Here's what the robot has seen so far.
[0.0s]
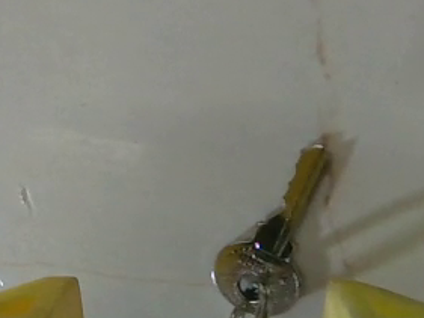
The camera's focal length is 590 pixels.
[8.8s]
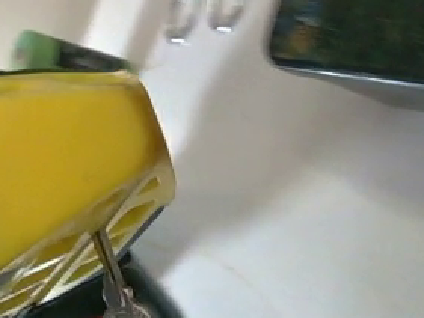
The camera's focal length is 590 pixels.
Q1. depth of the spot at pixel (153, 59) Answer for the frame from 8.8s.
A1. The spot at pixel (153, 59) has a depth from the camera of 546mm.

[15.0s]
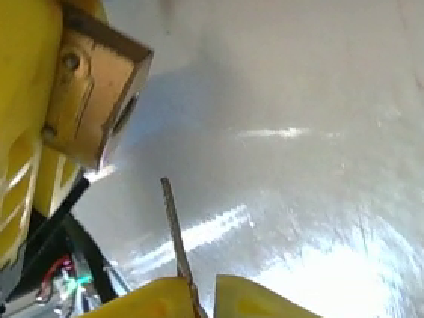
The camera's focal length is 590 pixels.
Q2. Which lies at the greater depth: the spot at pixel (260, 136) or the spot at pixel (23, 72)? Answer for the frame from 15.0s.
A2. Ranking the spot at pixel (260, 136) and the spot at pixel (23, 72) by depth, the farther comes out as the spot at pixel (260, 136).

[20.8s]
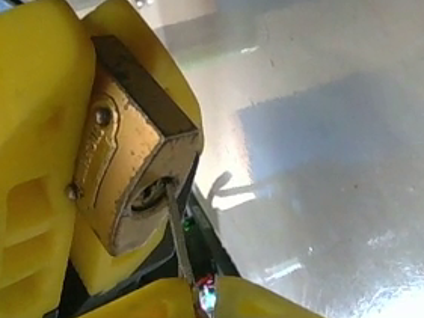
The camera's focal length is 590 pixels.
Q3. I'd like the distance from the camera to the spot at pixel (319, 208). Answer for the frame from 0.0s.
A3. From the lens, the spot at pixel (319, 208) is about 102mm away.

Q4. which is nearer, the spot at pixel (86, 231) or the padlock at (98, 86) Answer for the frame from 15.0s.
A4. Of the two, the spot at pixel (86, 231) and the padlock at (98, 86), the one nearest the camera is the padlock at (98, 86).

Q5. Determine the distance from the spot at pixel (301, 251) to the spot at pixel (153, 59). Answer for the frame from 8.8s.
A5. The segment joining the spot at pixel (301, 251) and the spot at pixel (153, 59) has a length of 263mm.

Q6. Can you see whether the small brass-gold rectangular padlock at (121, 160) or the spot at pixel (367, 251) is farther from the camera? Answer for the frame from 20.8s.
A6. Between the small brass-gold rectangular padlock at (121, 160) and the spot at pixel (367, 251), the more distant from the lens is the spot at pixel (367, 251).

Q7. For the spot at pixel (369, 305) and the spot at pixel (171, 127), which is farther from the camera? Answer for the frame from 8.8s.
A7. Between the spot at pixel (369, 305) and the spot at pixel (171, 127), the greater distance from the camera belongs to the spot at pixel (171, 127).

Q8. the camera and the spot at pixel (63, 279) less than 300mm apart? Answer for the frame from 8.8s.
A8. yes

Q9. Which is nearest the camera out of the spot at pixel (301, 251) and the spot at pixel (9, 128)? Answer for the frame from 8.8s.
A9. Depth-wise, of the spot at pixel (301, 251) and the spot at pixel (9, 128), the nearer is the spot at pixel (9, 128).

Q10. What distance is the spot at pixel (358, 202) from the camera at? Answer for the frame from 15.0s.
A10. In camera coordinates, the spot at pixel (358, 202) has a depth of 104mm.

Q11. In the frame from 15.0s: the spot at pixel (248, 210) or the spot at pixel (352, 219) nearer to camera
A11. Between the spot at pixel (248, 210) and the spot at pixel (352, 219), the lens is nearest to the spot at pixel (352, 219).

